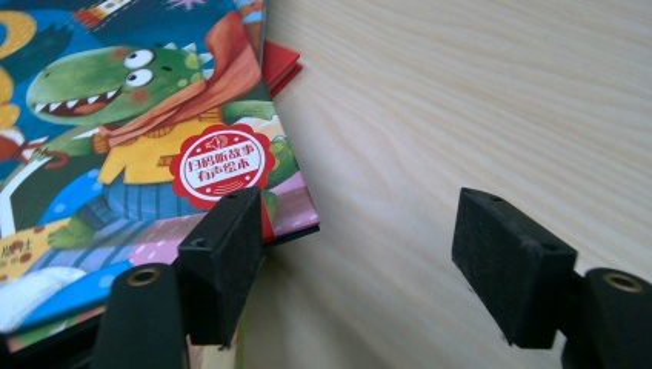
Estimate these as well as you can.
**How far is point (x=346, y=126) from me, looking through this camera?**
The camera is 169 millimeters from point (x=346, y=126).

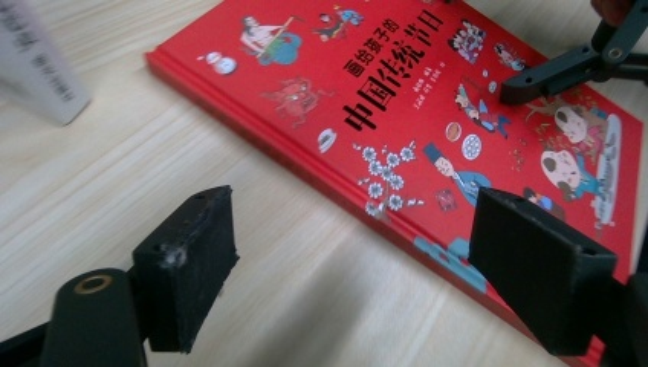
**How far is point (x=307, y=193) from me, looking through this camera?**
The camera is 150 millimeters from point (x=307, y=193).

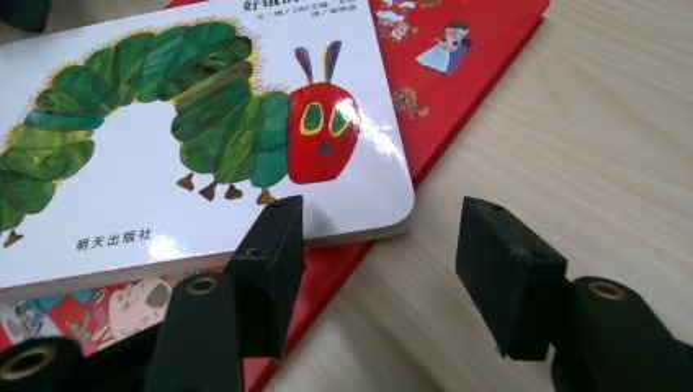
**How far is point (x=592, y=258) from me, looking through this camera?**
The camera is 109 millimeters from point (x=592, y=258).

